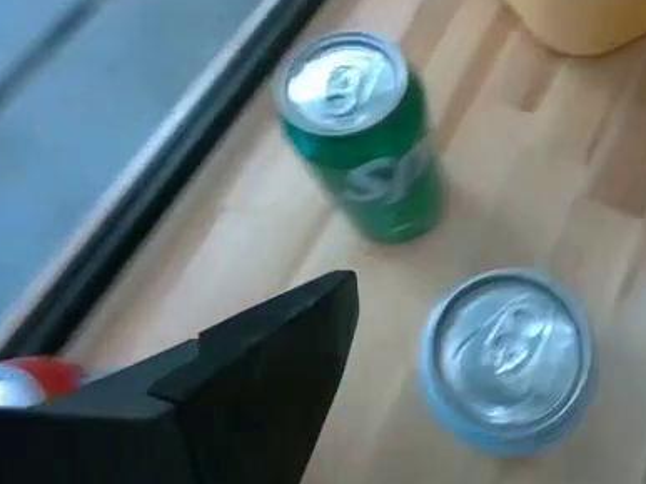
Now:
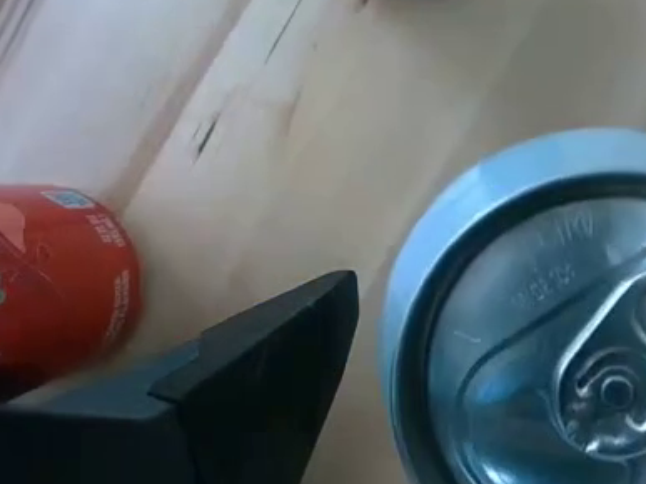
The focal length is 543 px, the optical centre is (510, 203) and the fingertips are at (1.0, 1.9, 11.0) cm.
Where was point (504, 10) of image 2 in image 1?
[452, 246]
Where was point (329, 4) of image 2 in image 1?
[353, 253]
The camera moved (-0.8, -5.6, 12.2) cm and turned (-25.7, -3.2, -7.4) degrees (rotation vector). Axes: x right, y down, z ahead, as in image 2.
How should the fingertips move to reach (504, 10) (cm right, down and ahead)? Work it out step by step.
Same point in image 1: (452, 246)
Lens distortion: small
With the camera's turn undone = (452, 246) rotated by (25.7, 3.2, 7.4) degrees = (491, -13)
Disparity in y = -13 - 10 = -23 px
Pixels from centre = -13 - 203 = -216 px
Depth = (focal length * move down - pixels from centre * move ahead) / disparity = (543 * (-5.6) - (-216) * 12.2) / (-23) = (-3040.8 - (-2635.2)) / (-23) = -405.6 / (-23) = 17.6 cm
Right of the camera = (x - centre x) * depth / focal length = (504 - 510) * 17.6 / 543 = -0.2 cm
Down from the camera = (y - centre y) * depth / focal length = (10 - 203) * 17.6 / 543 = -6.3 cm
Offset = (right, down, depth) - fingertips = (-0.2, -6.3, 17.6) - (1.0, 1.9, 11.0) = (-1.2, -8.2, 6.6) cm
Is that point where the fingertips would close? no
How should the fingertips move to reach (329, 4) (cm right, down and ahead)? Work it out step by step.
Same point in image 1: (353, 253)
Lens distortion: small
With the camera's turn undone = (353, 253) rotated by (25.7, 3.2, 7.4) degrees = (387, -18)
Disparity in x = 387 - 329 = 58 px
Pixels from centre = 387 - 510 = -123 px
Depth = (focal length * move right - pixels from centre * move ahead) / disparity = (543 * (-0.8) - (-123) * 12.2) / 58 = (-434.4 - (-1500.6)) / 58 = 1066.2 / 58 = 18.4 cm
Right of the camera = (x - centre x) * depth / focal length = (329 - 510) * 18.4 / 543 = -6.1 cm
Down from the camera = (y - centre y) * depth / focal length = (4 - 203) * 18.4 / 543 = -6.7 cm
Offset = (right, down, depth) - fingertips = (-6.1, -6.7, 18.4) - (1.0, 1.9, 11.0) = (-7.1, -8.6, 7.4) cm
Is that point where the fingertips would close? no
